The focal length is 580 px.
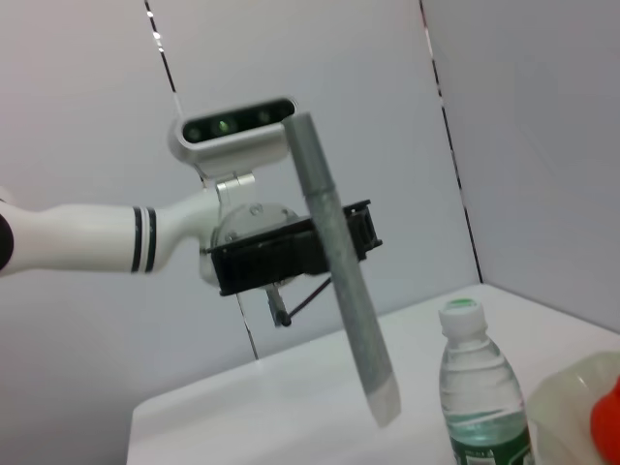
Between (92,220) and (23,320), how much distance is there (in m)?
0.431

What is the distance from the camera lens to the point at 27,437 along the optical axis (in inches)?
34.79

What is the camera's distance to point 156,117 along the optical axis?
864mm

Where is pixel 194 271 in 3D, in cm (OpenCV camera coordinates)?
(-18.9, 5.8, 90.9)

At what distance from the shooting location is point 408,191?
3.165 feet

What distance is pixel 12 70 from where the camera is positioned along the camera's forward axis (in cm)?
81.6

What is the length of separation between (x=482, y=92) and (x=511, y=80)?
0.250ft

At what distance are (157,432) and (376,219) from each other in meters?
0.457

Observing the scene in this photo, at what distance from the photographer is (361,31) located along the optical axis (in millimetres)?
909

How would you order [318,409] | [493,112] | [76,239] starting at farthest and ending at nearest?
[493,112] > [318,409] > [76,239]

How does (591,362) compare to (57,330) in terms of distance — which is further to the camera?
(57,330)

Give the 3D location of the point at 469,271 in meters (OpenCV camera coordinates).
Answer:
(0.262, 0.065, 1.010)

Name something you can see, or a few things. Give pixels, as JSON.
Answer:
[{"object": "knife", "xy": [341, 281]}]

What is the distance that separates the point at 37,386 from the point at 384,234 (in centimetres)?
57.7

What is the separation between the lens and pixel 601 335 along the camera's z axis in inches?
28.30

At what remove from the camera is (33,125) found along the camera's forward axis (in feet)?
2.725

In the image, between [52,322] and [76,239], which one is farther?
[52,322]

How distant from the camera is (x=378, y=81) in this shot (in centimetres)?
92.7
